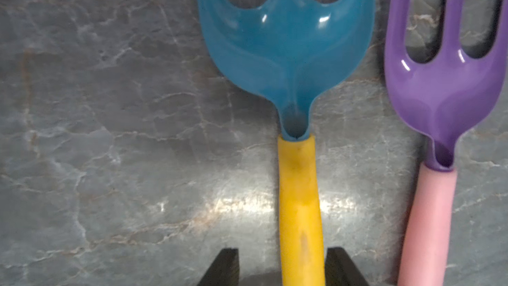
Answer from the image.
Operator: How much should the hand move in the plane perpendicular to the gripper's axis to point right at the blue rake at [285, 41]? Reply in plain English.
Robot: Depth aside, aligning with the blue rake at [285, 41] needs a move of 0.3 cm right and 7.3 cm up.
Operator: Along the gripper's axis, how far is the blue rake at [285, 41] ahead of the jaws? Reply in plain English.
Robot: Projected onto the approach axis, the distance from the fingertips to the blue rake at [285, 41] comes to 4.5 cm.
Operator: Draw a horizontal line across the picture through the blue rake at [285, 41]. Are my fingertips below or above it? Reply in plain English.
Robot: The fingertips appear below the blue rake at [285, 41] in the picture.
